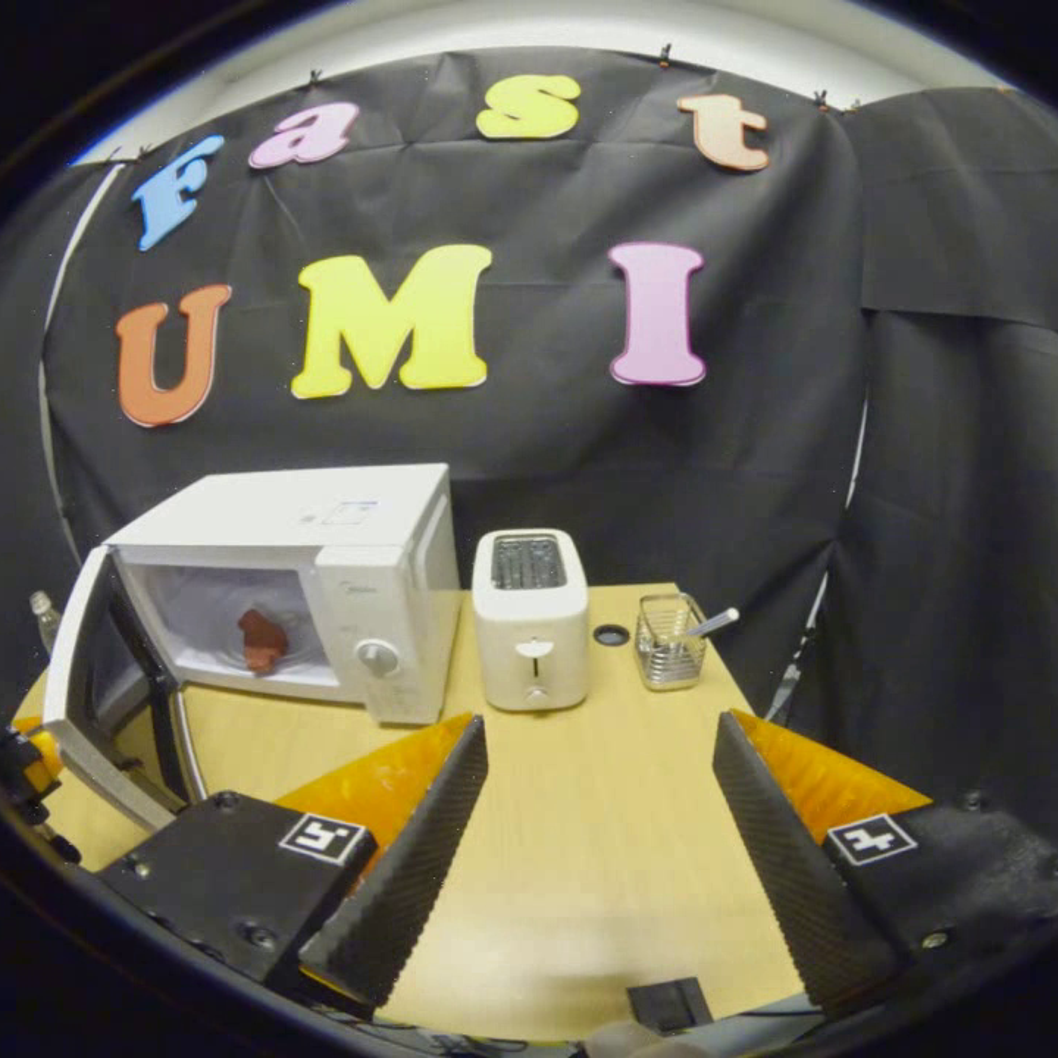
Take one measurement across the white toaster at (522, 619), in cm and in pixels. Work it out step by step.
Real size ~ 12.1 cm
Edge pixels: (474, 622), (588, 617)
Apparent size = sqrt((588 - 474)**2 + (622 - 617)**2) = 114 px
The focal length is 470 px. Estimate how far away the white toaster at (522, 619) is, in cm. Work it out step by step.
Distance from the camera = focal length * real size / apparent size = 470 * 12.1 / 114 = 49.9 cm
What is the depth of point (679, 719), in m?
0.529
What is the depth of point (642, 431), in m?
0.832
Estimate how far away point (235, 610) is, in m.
0.555
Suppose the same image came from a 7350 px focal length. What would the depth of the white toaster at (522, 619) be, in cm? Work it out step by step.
Distance from the camera = focal length * real size / apparent size = 7350 * 12.1 / 114 = 780.1 cm
